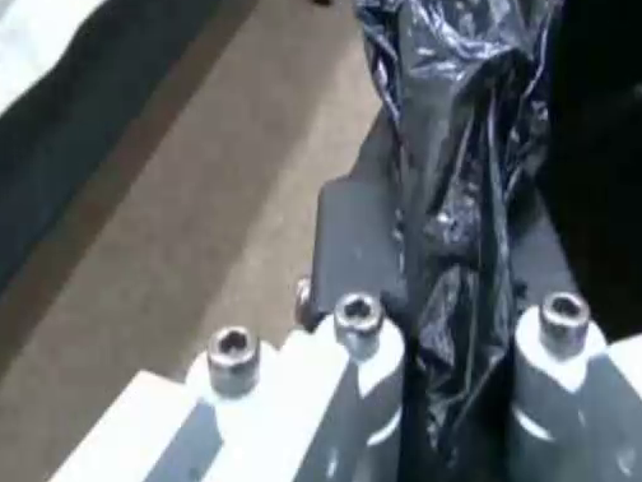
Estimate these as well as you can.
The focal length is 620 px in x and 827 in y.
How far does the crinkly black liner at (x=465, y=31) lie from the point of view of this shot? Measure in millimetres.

105 mm

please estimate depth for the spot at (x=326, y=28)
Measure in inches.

36.9 in

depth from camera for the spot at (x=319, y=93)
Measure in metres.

0.845 m

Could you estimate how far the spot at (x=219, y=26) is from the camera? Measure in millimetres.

942 mm

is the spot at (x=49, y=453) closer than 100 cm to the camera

yes

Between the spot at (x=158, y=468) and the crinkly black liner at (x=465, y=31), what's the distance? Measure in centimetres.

7.0 cm

